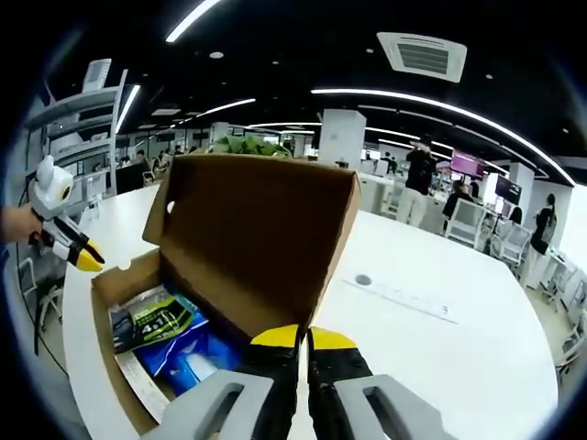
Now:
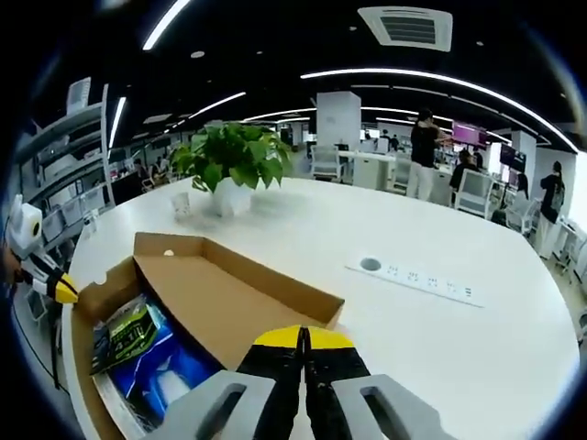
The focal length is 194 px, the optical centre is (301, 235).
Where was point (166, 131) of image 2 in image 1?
[172, 126]
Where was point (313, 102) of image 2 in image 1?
[319, 117]
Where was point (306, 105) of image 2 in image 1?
[312, 119]
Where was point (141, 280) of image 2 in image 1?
[165, 271]
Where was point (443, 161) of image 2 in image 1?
[439, 188]
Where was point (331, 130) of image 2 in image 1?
[334, 147]
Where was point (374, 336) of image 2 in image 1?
[364, 337]
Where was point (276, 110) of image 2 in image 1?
[282, 120]
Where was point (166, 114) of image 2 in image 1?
[175, 109]
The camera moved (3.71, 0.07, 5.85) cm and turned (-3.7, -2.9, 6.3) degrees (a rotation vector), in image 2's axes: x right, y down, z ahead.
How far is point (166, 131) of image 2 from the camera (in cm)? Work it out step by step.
Same point in image 1: (172, 126)
Lens distortion: too large to triangulate
Estimated depth ≈ 437.9 cm
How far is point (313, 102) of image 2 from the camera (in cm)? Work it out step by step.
Same point in image 1: (319, 117)
Lens distortion: too large to triangulate
Estimated depth ≈ 467.9 cm
